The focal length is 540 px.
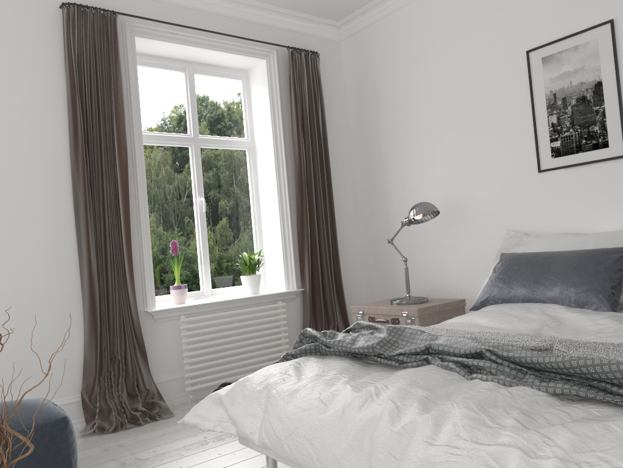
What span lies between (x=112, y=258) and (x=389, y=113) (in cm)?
252

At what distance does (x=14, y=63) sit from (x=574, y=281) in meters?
3.47

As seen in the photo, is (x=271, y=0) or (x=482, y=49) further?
(x=271, y=0)

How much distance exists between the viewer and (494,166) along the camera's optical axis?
12.5 ft

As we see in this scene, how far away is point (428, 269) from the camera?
170 inches

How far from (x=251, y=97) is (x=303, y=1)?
0.90 metres

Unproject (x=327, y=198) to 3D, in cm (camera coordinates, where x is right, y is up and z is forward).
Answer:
(13, 30, 461)

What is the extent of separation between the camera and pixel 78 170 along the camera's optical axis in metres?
3.44

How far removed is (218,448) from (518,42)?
124 inches

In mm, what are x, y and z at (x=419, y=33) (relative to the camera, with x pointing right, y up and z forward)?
(857, 1590, 4279)

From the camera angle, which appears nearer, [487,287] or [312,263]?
[487,287]

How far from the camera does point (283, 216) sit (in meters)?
4.50

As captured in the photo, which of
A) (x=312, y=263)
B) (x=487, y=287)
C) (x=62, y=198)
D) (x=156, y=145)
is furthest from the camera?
(x=312, y=263)

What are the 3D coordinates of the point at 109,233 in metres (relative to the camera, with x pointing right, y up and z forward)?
(-1.32, 0.01, 3.51)

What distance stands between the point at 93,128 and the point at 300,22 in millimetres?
2122

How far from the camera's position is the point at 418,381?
1.76 meters

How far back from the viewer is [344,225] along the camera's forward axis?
4.87 metres

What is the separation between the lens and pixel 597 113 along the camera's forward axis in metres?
3.24

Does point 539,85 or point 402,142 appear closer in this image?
point 539,85

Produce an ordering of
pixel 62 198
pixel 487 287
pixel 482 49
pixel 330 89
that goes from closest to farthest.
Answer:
pixel 487 287
pixel 62 198
pixel 482 49
pixel 330 89

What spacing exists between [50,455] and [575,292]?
255cm

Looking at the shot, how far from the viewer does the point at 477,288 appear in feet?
13.0

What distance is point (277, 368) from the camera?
2.20 m
